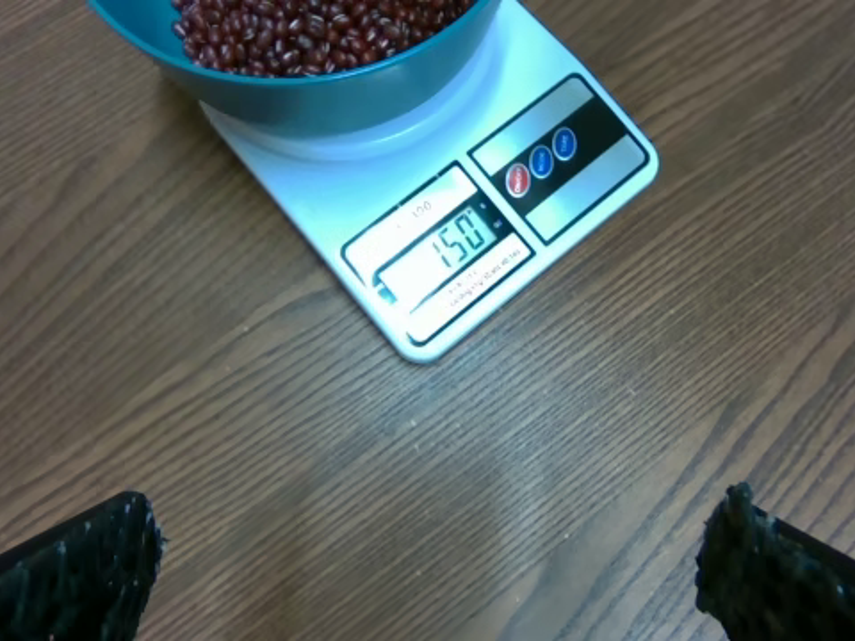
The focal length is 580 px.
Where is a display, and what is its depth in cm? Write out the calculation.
Pixel: (464, 237)
Opposite edges: (392, 292), (483, 221)
Span in the image = √((483 - 392)² + (292 - 221)²) = 115 px
Real span ≈ 5.2 cm
Depth = focal length × real span / span in the image = 580 × 5.2 / 115 = 26.2 cm
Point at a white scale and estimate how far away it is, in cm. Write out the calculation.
Pixel: (440, 202)
Opposite edges: (310, 242), (556, 39)
Span in the image = √((556 - 310)² + (242 - 39)²) = 319 px
Real span ≈ 15.2 cm
Depth = focal length × real span / span in the image = 580 × 15.2 / 319 = 27.6 cm
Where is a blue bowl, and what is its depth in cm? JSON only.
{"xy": [325, 105], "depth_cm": 19.7}
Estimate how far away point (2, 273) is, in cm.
27.0
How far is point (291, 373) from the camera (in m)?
0.259
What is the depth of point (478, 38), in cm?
21.1
